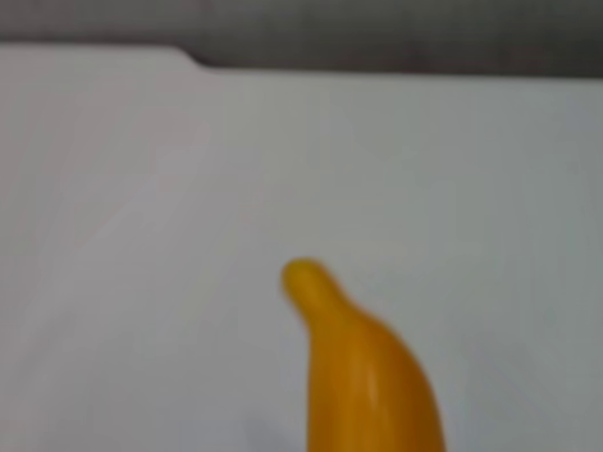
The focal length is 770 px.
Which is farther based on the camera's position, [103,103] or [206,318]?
[103,103]

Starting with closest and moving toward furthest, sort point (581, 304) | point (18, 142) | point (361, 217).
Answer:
point (581, 304) → point (361, 217) → point (18, 142)

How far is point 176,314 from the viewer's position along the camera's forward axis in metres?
0.420

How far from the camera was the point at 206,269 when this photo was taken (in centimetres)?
43.9

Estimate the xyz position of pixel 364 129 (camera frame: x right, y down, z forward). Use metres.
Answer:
(0.040, -0.061, 0.492)

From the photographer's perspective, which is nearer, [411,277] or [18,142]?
[411,277]

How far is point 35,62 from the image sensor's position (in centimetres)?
64.3

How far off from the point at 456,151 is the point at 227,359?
18.4 cm

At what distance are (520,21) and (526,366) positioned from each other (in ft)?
0.765

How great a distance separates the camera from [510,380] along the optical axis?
1.142 ft

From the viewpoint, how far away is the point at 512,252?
39.9 cm

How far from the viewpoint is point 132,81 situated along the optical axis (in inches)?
23.30

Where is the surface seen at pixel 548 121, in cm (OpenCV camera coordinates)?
(14.7, -6.3, 45.9)

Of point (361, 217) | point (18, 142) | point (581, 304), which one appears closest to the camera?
point (581, 304)

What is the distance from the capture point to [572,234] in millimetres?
399

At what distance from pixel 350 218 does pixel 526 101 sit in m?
0.136

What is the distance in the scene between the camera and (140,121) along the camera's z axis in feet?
1.817

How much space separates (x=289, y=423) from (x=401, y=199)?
0.151m

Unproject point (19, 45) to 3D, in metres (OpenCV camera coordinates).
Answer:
(-0.234, -0.150, 0.662)

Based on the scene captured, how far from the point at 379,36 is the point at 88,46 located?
250 millimetres

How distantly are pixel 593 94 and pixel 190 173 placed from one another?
254 millimetres

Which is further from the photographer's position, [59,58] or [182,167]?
[59,58]

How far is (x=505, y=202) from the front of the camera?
0.424m
